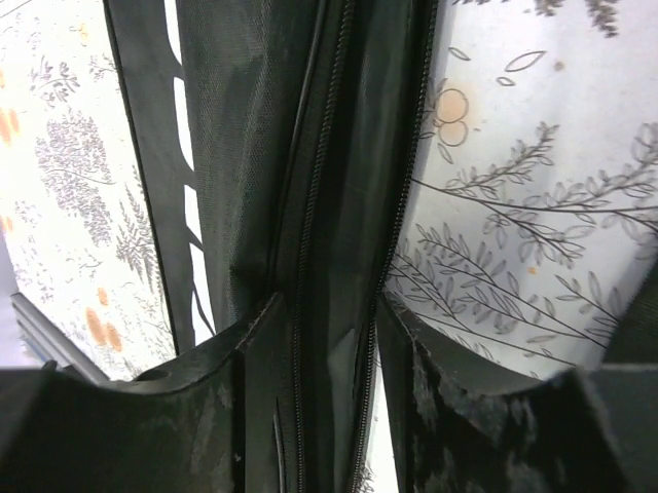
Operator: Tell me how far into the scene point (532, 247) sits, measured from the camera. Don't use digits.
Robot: Eleven centimetres.
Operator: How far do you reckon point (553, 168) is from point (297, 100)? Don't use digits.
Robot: Eight centimetres.
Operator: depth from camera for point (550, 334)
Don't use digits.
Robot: Twelve centimetres.
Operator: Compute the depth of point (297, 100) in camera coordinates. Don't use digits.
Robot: Thirteen centimetres.
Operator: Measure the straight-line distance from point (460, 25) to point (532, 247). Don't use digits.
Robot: Seven centimetres.
